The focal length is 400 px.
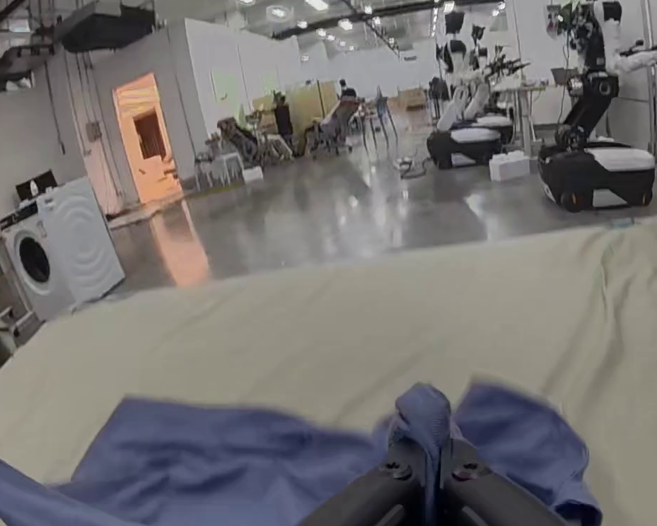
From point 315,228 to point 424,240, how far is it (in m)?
1.052

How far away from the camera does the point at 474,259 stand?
75.9cm

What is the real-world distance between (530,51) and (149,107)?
663.9 centimetres

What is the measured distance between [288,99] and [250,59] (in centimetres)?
128.6

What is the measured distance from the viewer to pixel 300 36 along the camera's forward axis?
6.732 m

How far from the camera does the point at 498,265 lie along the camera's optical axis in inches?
27.67

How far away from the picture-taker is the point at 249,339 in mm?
692

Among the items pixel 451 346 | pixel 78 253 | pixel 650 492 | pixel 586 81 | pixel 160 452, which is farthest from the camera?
pixel 78 253

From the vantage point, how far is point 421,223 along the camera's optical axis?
2.579 meters

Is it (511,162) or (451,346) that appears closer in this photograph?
(451,346)

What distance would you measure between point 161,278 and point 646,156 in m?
3.398

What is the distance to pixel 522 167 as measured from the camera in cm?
296.3

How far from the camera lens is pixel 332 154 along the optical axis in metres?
6.547

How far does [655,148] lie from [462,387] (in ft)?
10.819

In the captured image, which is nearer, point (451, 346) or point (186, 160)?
point (451, 346)

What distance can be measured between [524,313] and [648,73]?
122.95 inches

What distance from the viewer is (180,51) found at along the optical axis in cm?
637.9

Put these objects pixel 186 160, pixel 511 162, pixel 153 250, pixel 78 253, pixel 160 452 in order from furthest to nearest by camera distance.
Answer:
pixel 186 160 > pixel 153 250 > pixel 511 162 > pixel 78 253 > pixel 160 452

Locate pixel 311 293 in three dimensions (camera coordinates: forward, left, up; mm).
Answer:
(803, 35, -59)

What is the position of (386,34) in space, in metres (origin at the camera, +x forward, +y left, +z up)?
(6.362, -0.820, 4.023)

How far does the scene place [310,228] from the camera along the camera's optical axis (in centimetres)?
313.7

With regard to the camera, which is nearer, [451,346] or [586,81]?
[451,346]

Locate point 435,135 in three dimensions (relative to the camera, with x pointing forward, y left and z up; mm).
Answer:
(3751, -1009, 1273)
